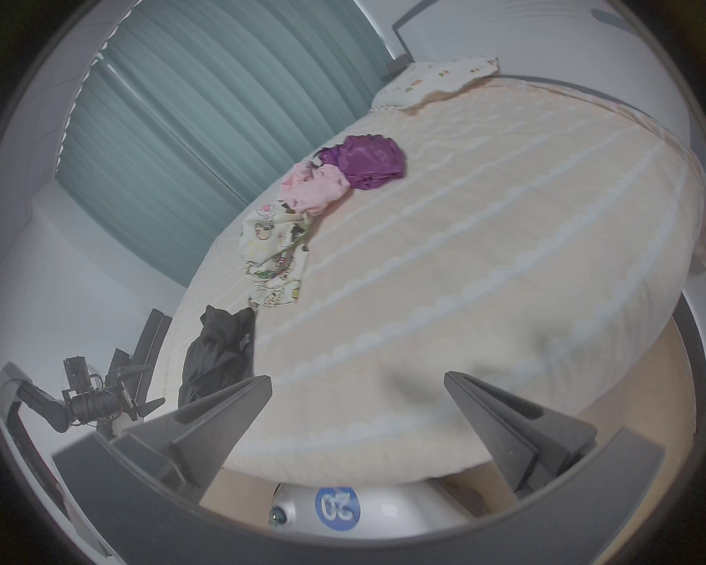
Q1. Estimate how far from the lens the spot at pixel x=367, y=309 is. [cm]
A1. 20.4 cm

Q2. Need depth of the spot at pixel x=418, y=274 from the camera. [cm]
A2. 19.3 cm

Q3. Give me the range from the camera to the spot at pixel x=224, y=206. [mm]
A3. 1540 mm

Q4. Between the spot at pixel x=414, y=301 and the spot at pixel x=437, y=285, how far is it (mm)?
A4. 28 mm

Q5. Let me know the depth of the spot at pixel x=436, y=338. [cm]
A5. 14.9 cm

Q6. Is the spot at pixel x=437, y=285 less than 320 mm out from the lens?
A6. yes

